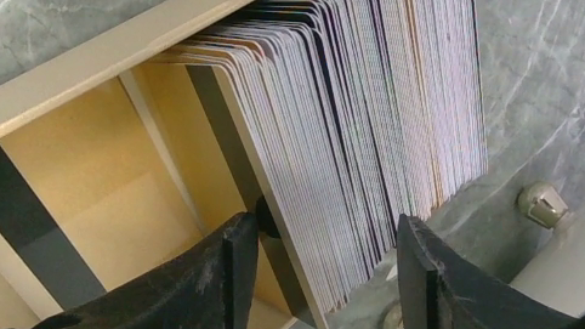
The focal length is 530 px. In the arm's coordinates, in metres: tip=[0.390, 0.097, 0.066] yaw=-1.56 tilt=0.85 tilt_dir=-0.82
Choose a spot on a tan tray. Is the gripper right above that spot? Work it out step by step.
Tan tray: at (100, 125)
Going straight down, the gripper lands at: (326, 226)
Gap right in the image ≈ -0.042 m
Gap up in the image ≈ 0.025 m
Image right, in the arm's axes = (cos(yaw), sin(yaw)) = (cos(-1.56), sin(-1.56)) = (0.011, -1.000)
Image up, in the arm's axes = (-sin(yaw), cos(yaw)) = (1.000, 0.011)
Move = gap right * image right + gap up * image up = -0.042 * (0.011, -1.000) + 0.025 * (1.000, 0.011) = (0.025, 0.042) m
Goal = tip + move = (0.390, 0.097) + (0.025, 0.042) = (0.415, 0.139) m
Length of the move = sqrt(0.025^2 + 0.042^2) = 0.049 m
Lined up (within 0.02 m)? 0.049 >= 0.02, so no
